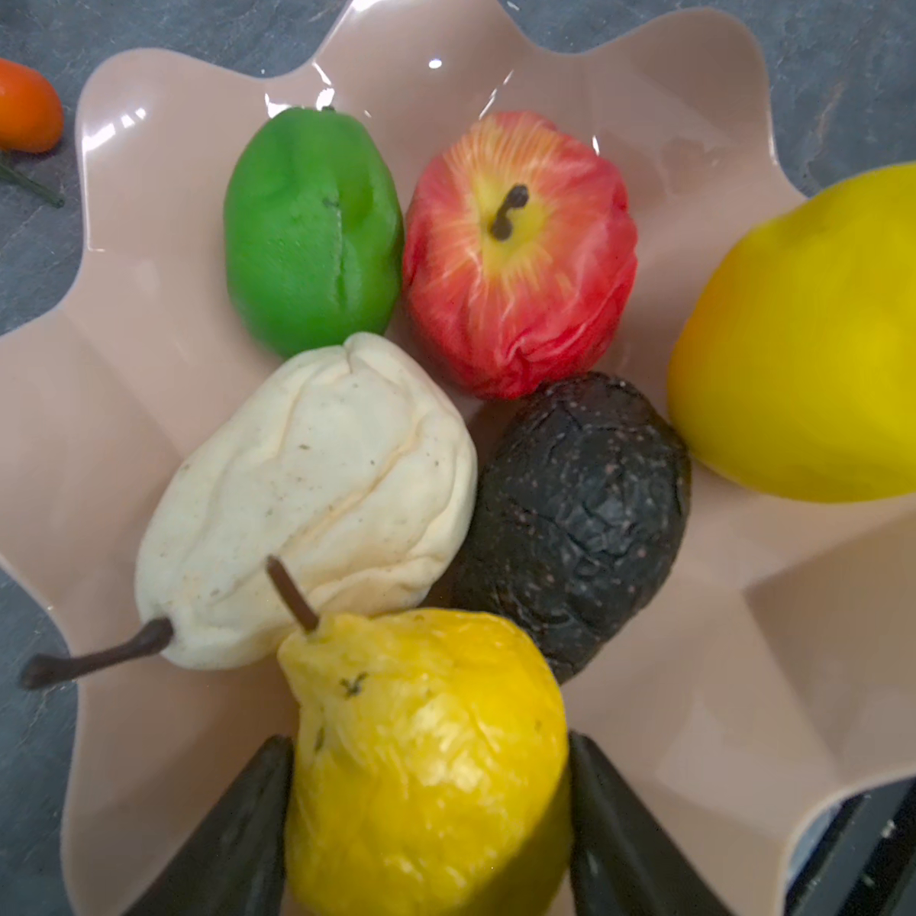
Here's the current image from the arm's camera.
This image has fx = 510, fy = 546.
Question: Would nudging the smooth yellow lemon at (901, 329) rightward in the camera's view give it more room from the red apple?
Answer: yes

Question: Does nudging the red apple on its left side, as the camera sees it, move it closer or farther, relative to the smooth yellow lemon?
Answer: closer

